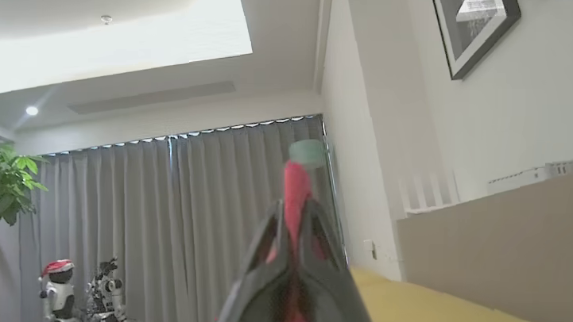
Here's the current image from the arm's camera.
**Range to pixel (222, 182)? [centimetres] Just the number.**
374.3

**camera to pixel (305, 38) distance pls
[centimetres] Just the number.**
302.5

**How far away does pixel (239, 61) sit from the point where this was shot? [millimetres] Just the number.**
3263

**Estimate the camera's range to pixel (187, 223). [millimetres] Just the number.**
3655

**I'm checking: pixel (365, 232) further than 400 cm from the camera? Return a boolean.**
False

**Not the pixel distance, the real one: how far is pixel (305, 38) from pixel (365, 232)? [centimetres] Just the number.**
156.1

